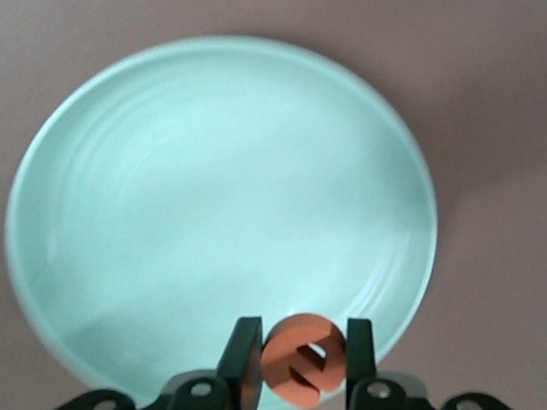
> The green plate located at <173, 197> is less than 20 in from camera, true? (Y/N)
Y.
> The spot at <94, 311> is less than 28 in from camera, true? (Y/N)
Y.
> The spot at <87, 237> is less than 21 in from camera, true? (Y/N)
Y.
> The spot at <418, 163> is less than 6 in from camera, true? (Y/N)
N.
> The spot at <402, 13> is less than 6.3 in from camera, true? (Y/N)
N.
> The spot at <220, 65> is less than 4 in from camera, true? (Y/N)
N.
